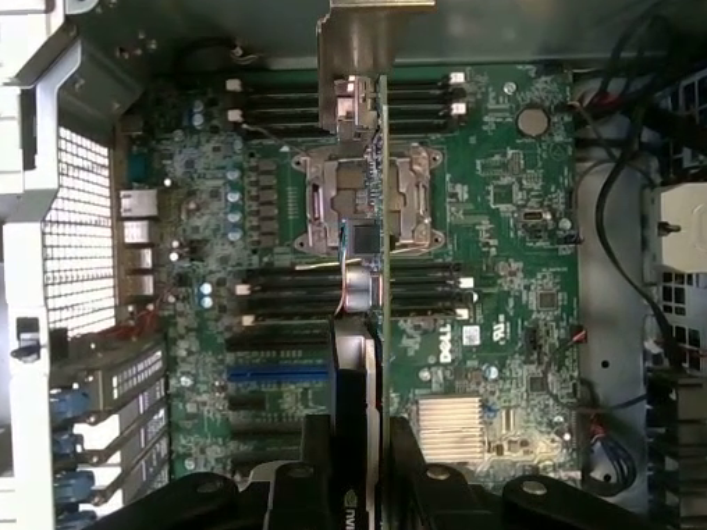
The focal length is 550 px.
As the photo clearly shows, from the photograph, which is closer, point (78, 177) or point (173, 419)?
point (78, 177)

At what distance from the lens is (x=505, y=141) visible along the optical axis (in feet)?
1.246

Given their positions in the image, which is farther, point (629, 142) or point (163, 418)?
point (163, 418)

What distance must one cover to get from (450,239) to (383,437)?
25.1cm

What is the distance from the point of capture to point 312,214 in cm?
37.0

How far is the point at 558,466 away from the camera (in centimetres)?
38.9

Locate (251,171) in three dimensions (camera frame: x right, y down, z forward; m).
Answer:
(-0.070, -0.063, 0.371)

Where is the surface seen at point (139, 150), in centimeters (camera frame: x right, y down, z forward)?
(-14.5, -7.8, 36.5)

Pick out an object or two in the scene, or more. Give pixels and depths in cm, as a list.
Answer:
- finned heatsink (450, 426): 37.9 cm
- gpu (358, 50): 14.9 cm
- processor socket (419, 196): 37.4 cm

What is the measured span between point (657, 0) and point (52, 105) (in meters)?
0.298

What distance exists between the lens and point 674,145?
372mm

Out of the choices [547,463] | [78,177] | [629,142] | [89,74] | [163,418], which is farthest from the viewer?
[547,463]

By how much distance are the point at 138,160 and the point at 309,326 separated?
161 mm

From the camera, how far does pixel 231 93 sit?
1.175 ft

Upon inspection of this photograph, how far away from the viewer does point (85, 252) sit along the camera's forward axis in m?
0.292

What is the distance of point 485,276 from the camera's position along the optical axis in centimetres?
38.2

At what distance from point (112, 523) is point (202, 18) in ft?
0.855

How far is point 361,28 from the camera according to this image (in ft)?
0.459
